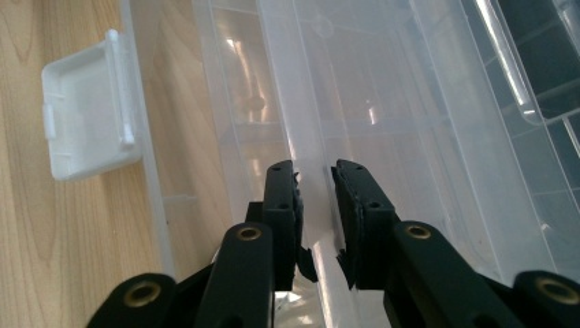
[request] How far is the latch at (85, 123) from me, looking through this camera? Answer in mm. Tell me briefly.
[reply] About 159 millimeters.
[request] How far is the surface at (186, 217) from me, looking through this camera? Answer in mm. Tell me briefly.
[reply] About 234 millimeters.
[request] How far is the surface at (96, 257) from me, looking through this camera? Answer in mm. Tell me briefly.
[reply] About 199 millimeters.
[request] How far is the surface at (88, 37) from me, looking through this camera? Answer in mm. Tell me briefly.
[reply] About 237 millimeters.
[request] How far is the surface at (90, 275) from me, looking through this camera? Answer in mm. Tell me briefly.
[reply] About 195 millimeters.
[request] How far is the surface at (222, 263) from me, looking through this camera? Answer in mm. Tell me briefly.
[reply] About 60 millimeters.
